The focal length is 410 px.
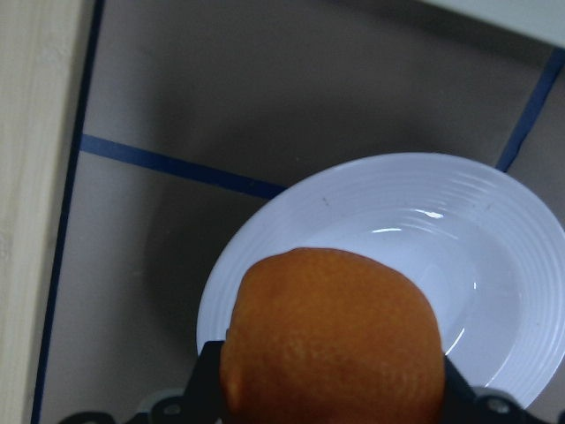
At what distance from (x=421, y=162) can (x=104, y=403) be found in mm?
262

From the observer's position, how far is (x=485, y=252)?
236 mm

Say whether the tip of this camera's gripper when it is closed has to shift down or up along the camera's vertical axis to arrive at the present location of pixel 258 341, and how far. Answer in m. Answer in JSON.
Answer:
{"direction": "up", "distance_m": 0.022}

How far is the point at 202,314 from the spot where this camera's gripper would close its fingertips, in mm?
83

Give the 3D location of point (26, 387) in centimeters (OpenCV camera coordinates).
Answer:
(-16.8, 11.3, 26.5)

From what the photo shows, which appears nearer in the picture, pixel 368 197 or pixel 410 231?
pixel 368 197

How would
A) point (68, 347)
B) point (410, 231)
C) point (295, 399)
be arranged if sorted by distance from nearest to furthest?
point (295, 399), point (410, 231), point (68, 347)

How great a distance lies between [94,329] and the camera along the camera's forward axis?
0.862 ft

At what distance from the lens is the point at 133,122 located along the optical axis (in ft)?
0.720

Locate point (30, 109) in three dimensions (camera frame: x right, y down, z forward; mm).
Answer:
(-128, -53, 205)

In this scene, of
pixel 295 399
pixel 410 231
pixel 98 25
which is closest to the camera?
pixel 295 399

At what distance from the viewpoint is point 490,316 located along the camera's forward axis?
0.257 meters

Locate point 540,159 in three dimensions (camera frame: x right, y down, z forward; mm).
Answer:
(150, -32, 240)

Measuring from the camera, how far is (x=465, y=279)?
0.253 meters

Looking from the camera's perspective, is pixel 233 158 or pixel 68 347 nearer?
pixel 233 158

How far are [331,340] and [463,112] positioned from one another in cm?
17.3

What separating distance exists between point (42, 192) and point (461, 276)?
24.7 cm

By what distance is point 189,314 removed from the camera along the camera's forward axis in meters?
0.262

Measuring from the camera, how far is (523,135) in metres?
0.235

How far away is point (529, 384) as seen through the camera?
0.260 metres

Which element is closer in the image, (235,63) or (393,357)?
(393,357)

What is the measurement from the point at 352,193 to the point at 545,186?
12.8cm

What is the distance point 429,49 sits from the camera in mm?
215

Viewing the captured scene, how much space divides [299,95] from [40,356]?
0.232 m

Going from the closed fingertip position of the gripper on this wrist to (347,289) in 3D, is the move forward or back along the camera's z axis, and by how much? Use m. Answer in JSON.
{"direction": "back", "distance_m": 0.041}

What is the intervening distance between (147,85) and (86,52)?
3.2 centimetres

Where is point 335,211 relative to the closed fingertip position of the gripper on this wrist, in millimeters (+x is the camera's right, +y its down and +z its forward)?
(14, -59, 54)
